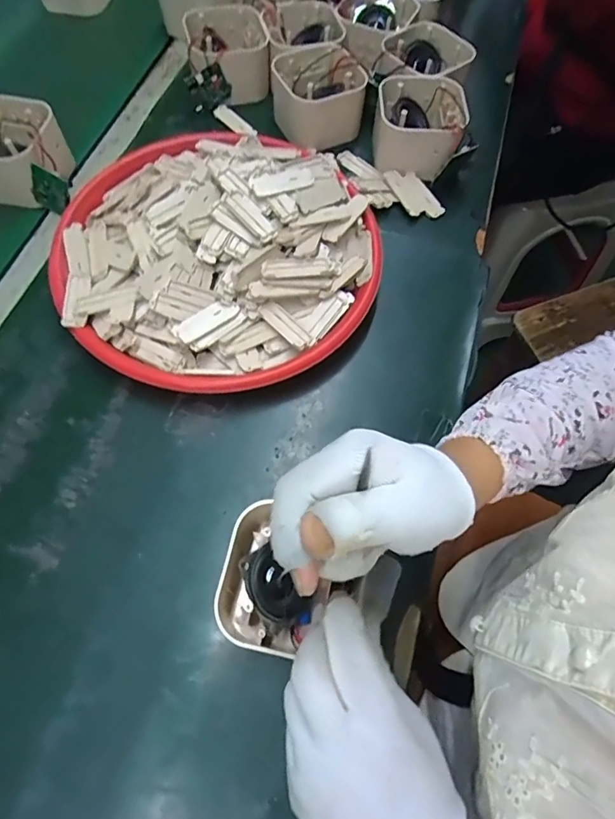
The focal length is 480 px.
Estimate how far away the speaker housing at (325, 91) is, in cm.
53.0
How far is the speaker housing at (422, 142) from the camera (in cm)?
50.0
